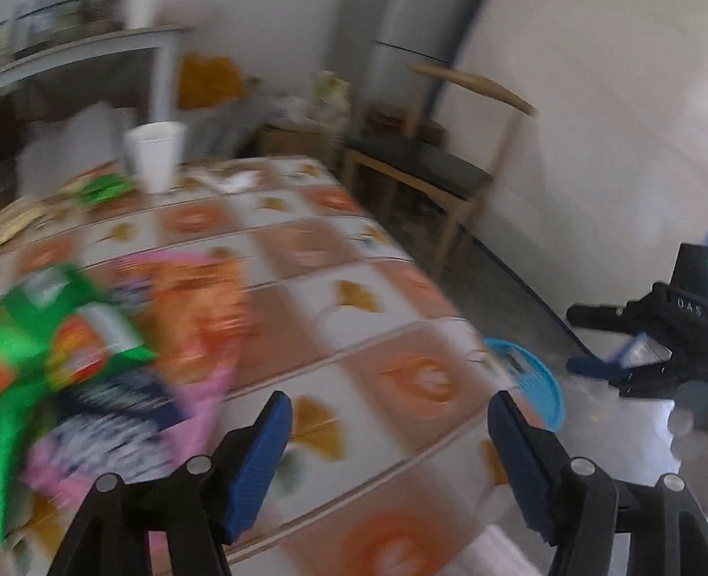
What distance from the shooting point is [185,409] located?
0.537ft

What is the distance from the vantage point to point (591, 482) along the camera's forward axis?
0.06 metres

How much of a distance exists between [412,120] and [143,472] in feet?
4.05

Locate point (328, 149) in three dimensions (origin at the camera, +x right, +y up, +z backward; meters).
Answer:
(-0.132, 0.676, -1.571)

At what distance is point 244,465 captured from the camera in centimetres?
7.9

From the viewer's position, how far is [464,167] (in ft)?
3.29

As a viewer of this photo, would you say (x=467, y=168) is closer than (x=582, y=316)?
No

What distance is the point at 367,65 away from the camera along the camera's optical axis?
1.48 m

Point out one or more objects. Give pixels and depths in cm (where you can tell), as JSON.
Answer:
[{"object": "table", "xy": [329, 272], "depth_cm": 33.3}, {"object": "white cup", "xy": [155, 156], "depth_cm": 36.5}, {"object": "small green wrapper", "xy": [102, 186]}, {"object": "wooden chair", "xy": [431, 161], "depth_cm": 96.5}]

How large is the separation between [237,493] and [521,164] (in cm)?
147.8

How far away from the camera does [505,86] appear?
1.23 metres

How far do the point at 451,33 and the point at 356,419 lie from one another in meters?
1.95

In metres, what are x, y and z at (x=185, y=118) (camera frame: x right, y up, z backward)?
(-0.780, 0.777, -1.285)

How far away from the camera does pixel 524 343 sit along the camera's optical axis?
1.04 metres

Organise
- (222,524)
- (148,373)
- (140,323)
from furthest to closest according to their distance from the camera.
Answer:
(140,323) > (148,373) > (222,524)

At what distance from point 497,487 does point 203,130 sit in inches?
63.51

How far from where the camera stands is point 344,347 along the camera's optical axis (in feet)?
0.86

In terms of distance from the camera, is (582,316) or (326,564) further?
(582,316)
